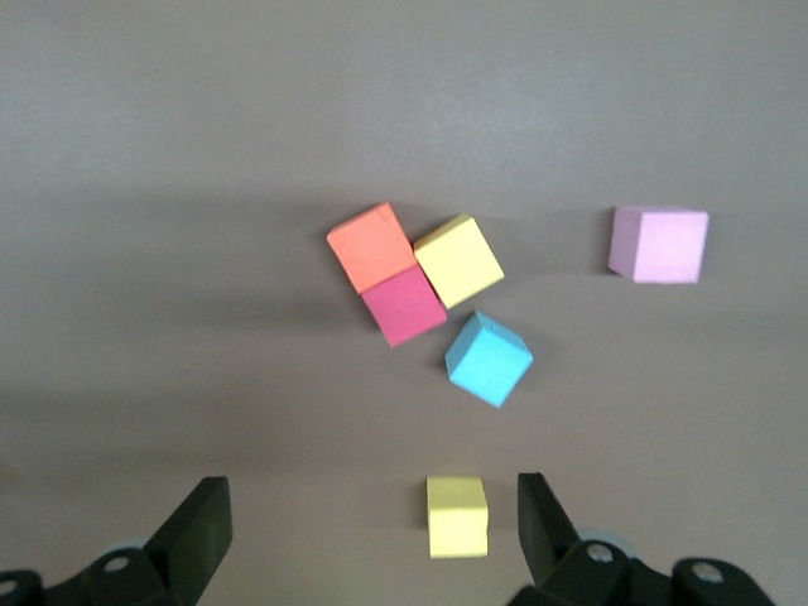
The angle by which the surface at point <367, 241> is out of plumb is 89 deg.
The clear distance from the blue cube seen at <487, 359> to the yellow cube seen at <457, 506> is 0.121 meters.
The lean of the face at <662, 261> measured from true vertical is 89 deg.
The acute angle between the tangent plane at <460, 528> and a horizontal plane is 1 deg.
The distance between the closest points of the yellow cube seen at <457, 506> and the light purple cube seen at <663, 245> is 0.276 meters.
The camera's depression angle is 74 deg.
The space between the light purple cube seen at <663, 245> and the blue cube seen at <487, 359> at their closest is 0.112 meters.
